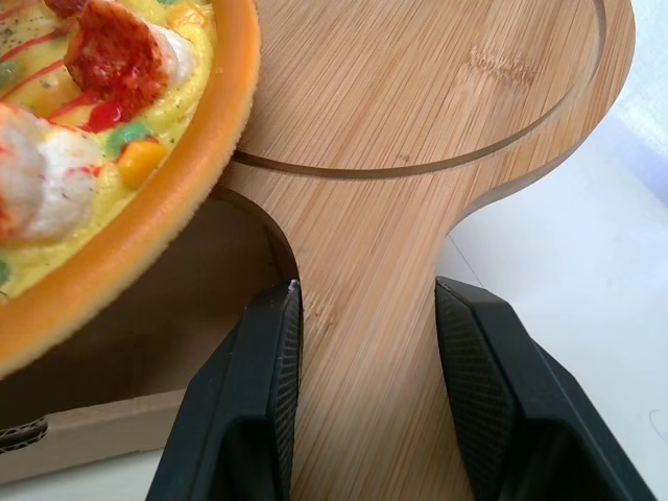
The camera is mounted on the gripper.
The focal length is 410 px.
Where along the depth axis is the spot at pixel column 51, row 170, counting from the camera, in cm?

Roughly 8.7cm.

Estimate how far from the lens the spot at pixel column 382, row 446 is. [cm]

8.2cm from the camera.

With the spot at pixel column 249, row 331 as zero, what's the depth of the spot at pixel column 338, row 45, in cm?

The spot at pixel column 338, row 45 is 6.4cm farther back.

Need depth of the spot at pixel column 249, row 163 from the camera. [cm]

11.6cm from the camera.

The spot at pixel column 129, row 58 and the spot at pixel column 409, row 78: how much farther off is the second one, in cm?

by 2.7cm

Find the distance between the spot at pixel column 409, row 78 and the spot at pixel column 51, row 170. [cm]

Roughly 10.3cm.

